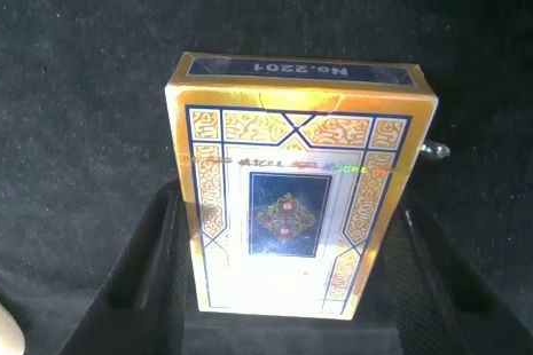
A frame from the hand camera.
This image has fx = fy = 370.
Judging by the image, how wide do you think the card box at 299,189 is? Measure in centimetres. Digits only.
6.6
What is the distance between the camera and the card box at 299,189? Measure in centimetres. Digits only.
11.2
